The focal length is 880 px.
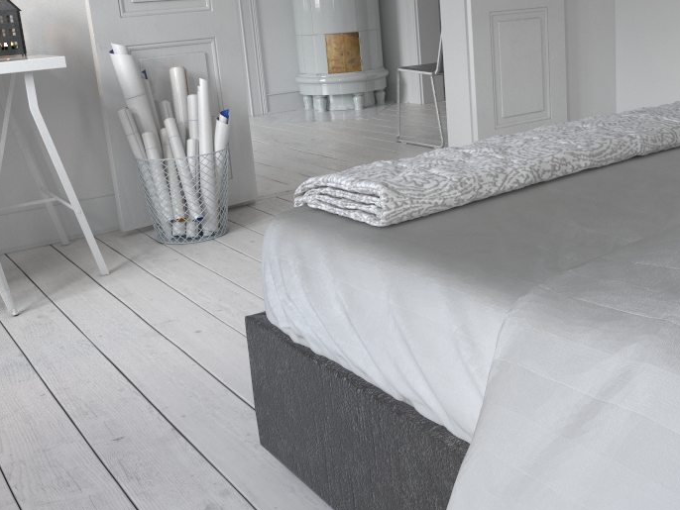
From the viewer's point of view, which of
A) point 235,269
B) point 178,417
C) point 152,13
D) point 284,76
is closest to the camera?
point 178,417

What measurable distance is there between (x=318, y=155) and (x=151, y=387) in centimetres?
315

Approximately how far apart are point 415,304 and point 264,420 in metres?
0.66

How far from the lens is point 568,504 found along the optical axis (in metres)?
0.86

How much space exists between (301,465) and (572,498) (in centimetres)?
84

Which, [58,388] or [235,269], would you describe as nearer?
[58,388]

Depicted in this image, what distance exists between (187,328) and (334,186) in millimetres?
1183

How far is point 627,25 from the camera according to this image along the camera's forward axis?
502cm

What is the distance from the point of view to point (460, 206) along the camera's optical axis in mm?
1467

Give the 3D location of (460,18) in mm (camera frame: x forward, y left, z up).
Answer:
(4589, -639, 1260)

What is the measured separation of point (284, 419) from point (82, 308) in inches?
55.8

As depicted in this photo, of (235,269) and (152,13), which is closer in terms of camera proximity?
(235,269)

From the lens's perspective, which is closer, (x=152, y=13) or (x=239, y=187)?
(x=152, y=13)

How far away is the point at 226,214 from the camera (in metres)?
3.64

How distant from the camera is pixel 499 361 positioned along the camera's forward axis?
3.38 ft

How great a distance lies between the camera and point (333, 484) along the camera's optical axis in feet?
5.02

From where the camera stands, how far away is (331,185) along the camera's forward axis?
157 cm

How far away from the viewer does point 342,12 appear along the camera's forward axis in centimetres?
690

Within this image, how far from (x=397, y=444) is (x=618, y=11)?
14.5 feet

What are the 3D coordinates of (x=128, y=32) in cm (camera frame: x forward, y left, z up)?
(357, 85, 90)

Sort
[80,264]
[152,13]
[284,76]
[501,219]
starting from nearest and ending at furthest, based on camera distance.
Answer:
1. [501,219]
2. [80,264]
3. [152,13]
4. [284,76]

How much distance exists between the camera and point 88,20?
11.5 ft

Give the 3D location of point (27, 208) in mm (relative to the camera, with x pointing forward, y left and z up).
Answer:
(3659, 1261, 191)
